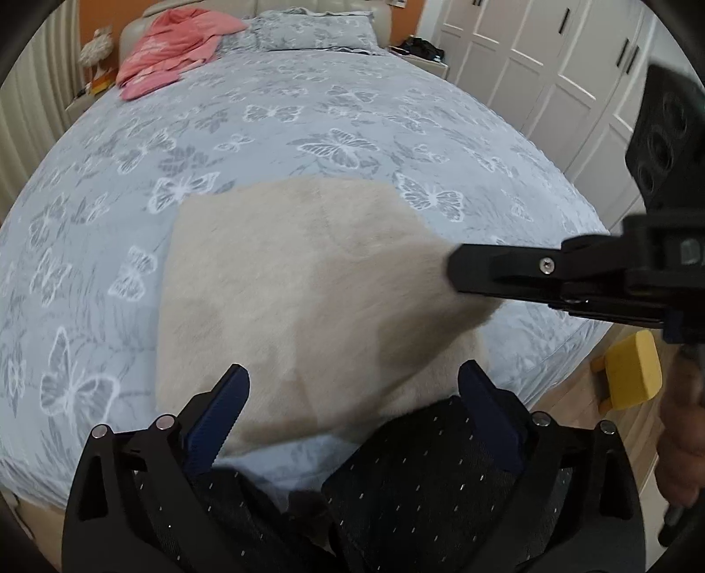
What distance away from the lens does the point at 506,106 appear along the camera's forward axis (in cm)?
122.4

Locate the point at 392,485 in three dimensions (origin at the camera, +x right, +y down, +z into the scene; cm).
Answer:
(2.7, 13.2, 14.2)

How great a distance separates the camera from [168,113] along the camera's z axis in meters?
0.44

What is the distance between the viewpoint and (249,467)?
168 mm

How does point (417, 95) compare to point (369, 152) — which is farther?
point (417, 95)

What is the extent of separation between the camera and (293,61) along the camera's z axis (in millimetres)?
775

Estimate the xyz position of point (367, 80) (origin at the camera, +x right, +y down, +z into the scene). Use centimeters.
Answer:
(5.3, -66.5, 69.1)

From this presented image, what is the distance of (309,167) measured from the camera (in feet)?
1.19

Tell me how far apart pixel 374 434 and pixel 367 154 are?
395mm

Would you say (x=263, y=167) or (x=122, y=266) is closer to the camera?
(x=122, y=266)

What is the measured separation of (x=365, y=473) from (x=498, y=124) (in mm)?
1007

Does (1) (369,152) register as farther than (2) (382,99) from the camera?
No

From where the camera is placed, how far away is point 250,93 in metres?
0.52

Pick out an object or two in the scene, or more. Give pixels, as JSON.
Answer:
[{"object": "beige fleece garment", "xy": [300, 282]}]

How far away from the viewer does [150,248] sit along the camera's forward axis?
0.24 metres

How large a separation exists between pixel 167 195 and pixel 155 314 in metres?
0.18

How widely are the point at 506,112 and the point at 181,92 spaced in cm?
174.5

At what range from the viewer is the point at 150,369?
184 millimetres
